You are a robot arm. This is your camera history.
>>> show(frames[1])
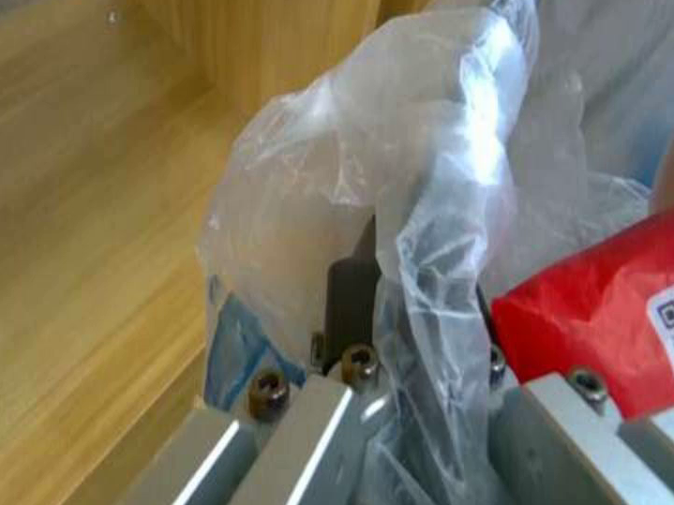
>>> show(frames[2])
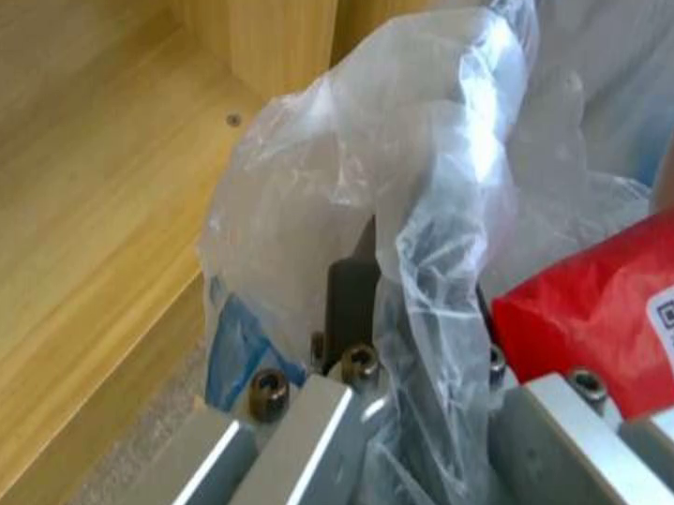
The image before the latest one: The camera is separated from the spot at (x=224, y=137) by 49.7cm.
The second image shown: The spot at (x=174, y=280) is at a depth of 38.5cm.
